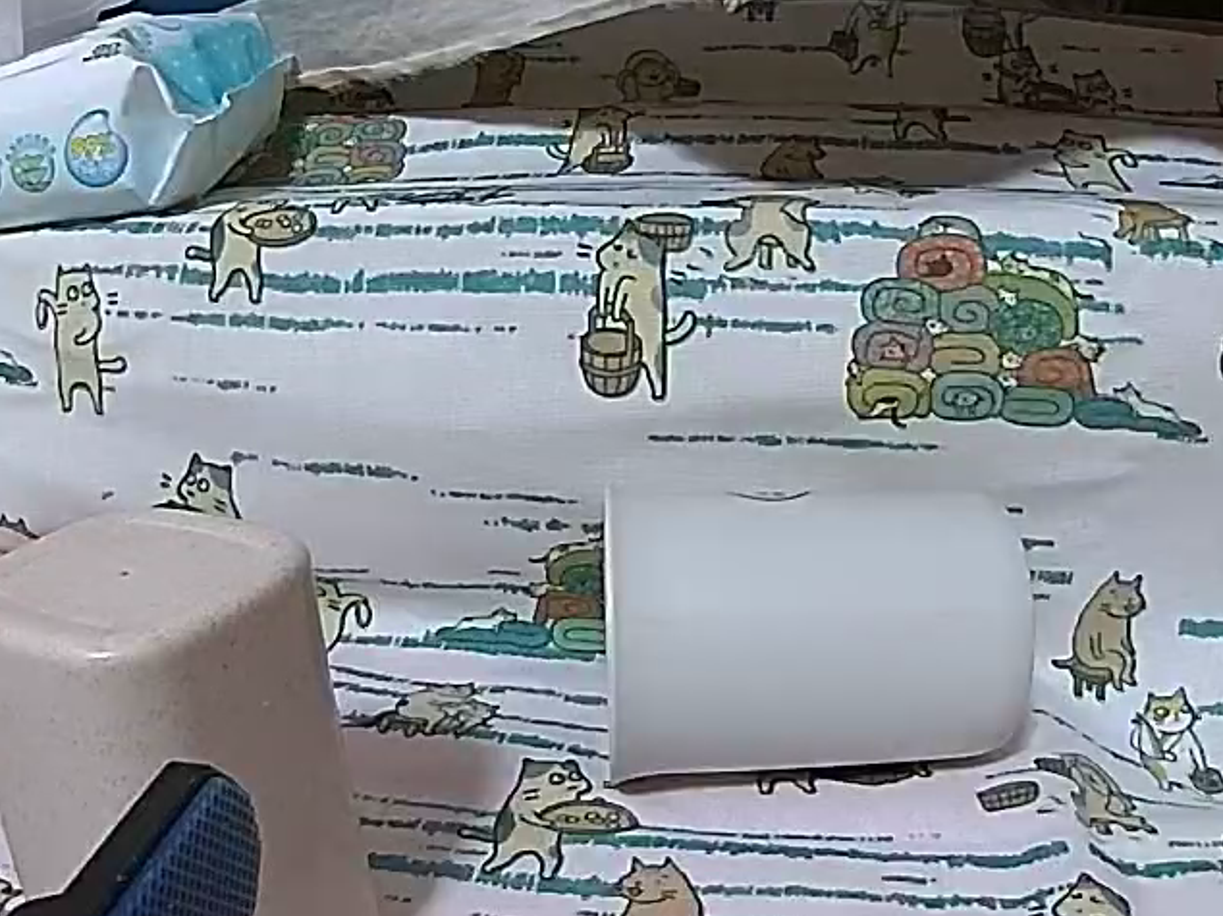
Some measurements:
Input: How long is the white cup at (776, 629), measured along its longest visible side (inches)? Round it. Leave out the unit.
Output: 4
Input: Would you mind estimating how wide the white cup at (776, 629) is (inches)? Round it. Leave out the unit.
Output: 3
Input: Can you see whether the baby wipes pack at (134, 116) or the white cup at (776, 629) is farther from the camera?
Output: baby wipes pack
